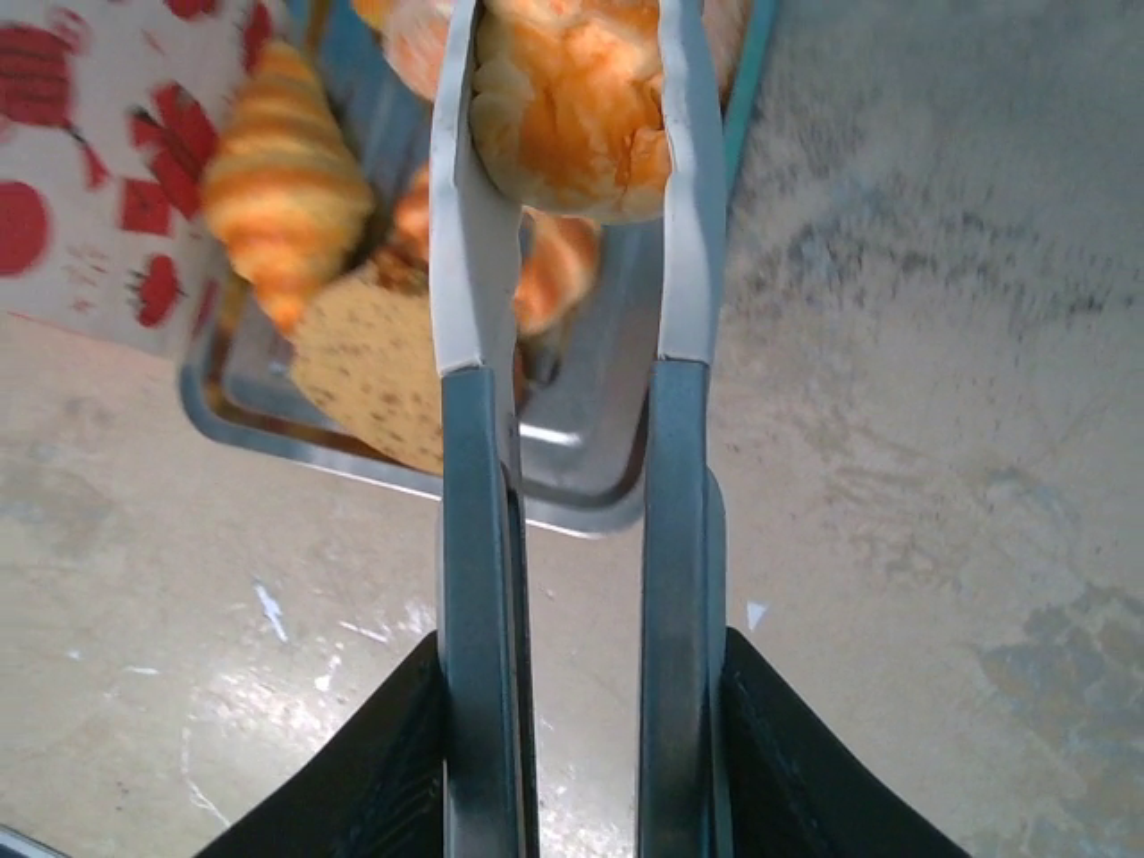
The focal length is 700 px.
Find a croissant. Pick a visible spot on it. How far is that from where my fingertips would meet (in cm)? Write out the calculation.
Where the fingertips would meet: at (583, 663), depth ≈ 9.6 cm
Croissant: at (288, 197), depth ≈ 32.8 cm
Forward = object depth - fingertip depth = 32.8 - 9.6 = 23.2 cm
Right of the fingertips ≈ -13.5 cm
Down from the fingertips ≈ -14.0 cm
Distance = √(forward² + right² + down²) = √(23.2² + (-13.5)² + (-14.0)²) = 30.3 cm
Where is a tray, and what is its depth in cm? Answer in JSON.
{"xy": [581, 420], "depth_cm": 35.1}
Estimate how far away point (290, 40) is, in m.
0.39
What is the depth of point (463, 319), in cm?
9.5
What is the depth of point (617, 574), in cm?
34.1
